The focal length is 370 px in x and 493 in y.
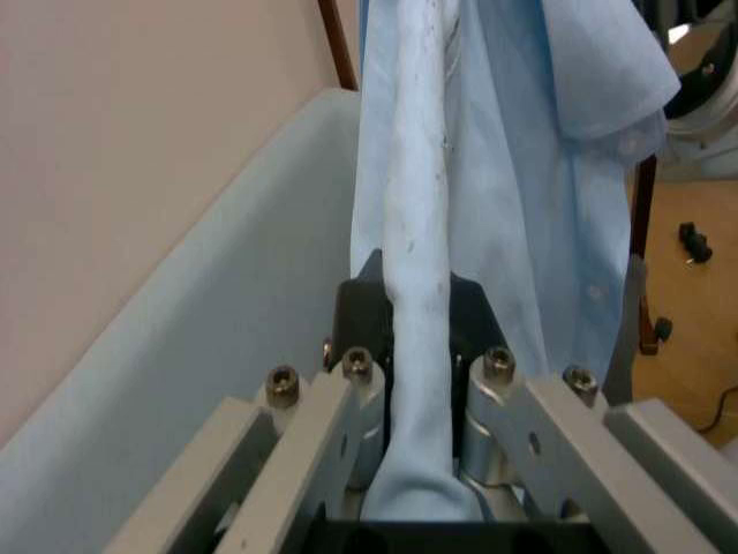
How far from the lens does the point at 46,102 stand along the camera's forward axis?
0.521m

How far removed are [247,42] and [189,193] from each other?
29.5 centimetres

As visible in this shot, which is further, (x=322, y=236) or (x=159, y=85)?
(x=322, y=236)

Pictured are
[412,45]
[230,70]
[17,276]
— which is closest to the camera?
[412,45]

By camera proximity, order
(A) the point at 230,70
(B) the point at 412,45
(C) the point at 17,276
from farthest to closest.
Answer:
1. (A) the point at 230,70
2. (C) the point at 17,276
3. (B) the point at 412,45

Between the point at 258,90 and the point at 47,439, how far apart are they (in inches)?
23.96

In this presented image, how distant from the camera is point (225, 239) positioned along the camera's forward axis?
73.6 centimetres

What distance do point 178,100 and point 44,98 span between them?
0.651 ft

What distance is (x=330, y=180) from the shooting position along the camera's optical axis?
3.181 ft

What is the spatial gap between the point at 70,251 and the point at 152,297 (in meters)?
0.124

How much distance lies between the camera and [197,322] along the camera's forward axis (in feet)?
2.203

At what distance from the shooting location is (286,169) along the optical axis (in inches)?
33.80

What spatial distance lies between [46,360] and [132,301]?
124mm

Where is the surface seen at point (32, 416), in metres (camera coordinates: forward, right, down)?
(0.502, -0.451, 0.139)

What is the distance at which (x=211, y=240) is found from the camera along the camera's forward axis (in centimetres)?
71.5

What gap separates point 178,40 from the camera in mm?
678

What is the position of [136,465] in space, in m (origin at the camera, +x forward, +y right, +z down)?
(0.600, -0.371, 0.227)

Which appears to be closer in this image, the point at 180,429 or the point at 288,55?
the point at 180,429

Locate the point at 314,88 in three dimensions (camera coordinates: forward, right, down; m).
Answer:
(0.981, -0.136, -0.375)

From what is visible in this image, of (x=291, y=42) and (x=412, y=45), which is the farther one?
(x=291, y=42)

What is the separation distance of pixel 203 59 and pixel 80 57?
0.211m

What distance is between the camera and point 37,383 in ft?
1.656

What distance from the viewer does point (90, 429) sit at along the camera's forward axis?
21.53 inches
